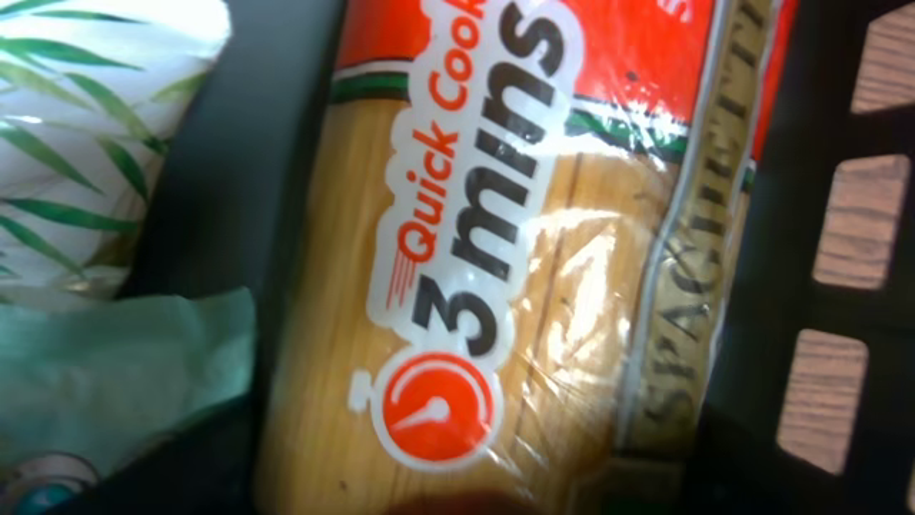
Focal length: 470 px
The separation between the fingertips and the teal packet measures six centimetres.
